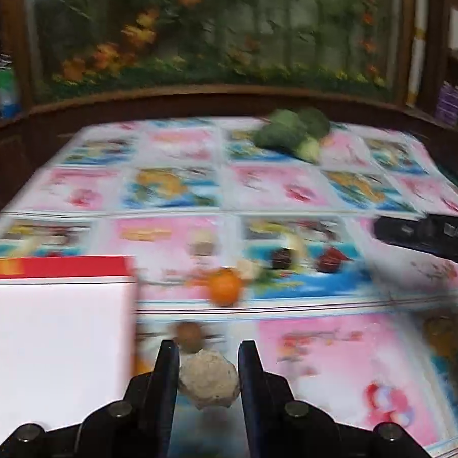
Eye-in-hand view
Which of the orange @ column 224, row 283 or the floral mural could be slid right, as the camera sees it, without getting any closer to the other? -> the orange
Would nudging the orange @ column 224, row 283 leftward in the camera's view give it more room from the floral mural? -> no
